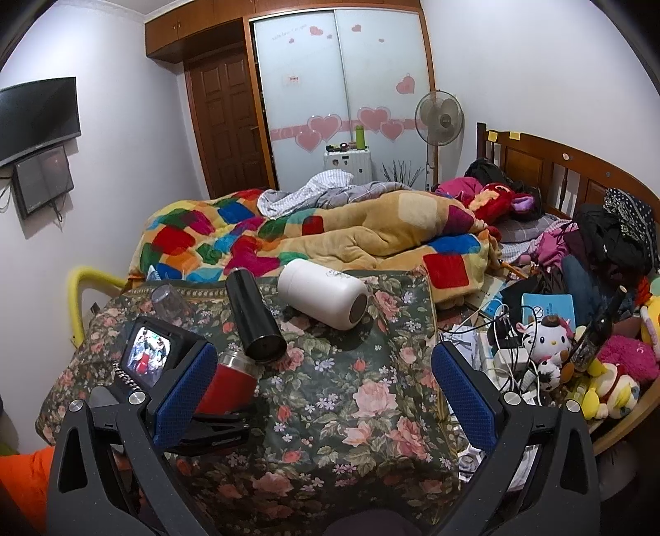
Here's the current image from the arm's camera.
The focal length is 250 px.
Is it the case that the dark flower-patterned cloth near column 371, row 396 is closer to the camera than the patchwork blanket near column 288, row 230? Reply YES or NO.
YES

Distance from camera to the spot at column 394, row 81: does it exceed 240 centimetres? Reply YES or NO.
NO

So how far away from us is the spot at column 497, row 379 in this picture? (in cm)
41.8 centimetres

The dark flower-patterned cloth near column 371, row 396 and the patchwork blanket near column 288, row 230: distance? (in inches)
26.8 inches

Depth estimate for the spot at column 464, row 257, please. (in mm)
616 millimetres

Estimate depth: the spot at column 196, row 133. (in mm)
2307 millimetres

